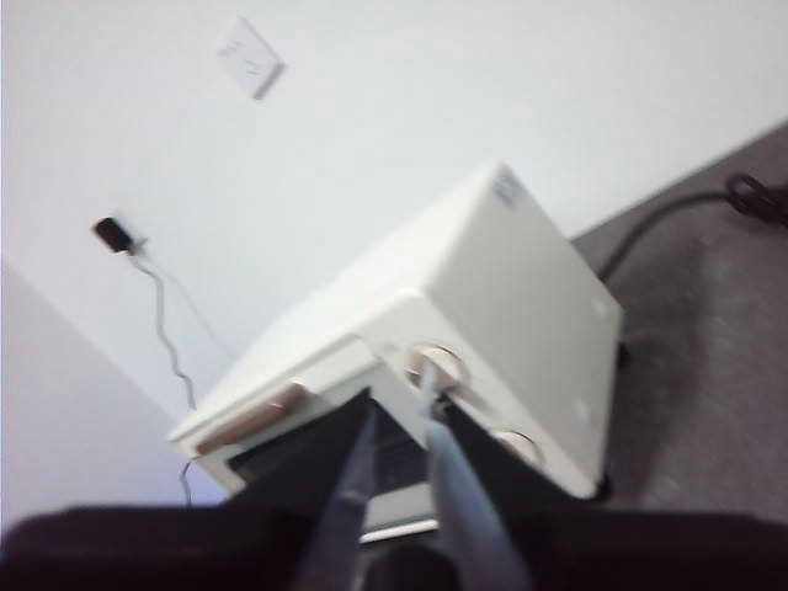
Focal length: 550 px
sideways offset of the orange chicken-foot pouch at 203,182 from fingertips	Not in frame
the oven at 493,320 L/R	Right
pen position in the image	Not in this picture
